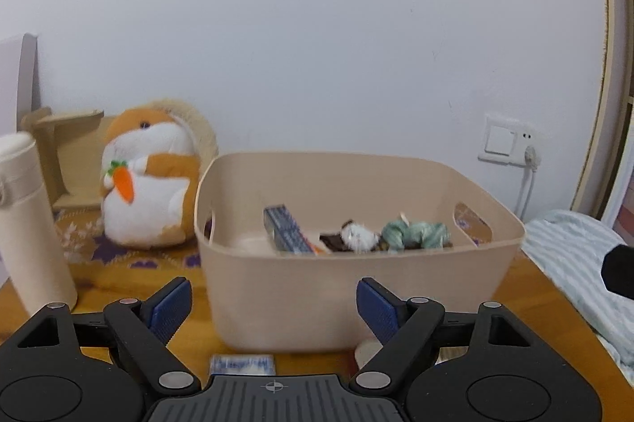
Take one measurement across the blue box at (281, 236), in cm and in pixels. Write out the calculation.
Real size ≈ 3.2 cm
Endpoints: (272, 243), (298, 225)
Size in the image = √((298 - 272)² + (243 - 225)²) = 32 px
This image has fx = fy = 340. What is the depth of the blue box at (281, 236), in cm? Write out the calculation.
Distance from the camera = focal length · real size / size in the image = 340 · 3.2 / 32 = 34.0 cm
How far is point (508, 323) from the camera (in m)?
0.075
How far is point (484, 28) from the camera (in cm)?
43.5
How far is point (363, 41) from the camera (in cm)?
45.0
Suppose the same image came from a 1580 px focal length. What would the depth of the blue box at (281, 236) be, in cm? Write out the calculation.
Distance from the camera = focal length · real size / size in the image = 1580 · 3.2 / 32 = 158.0 cm
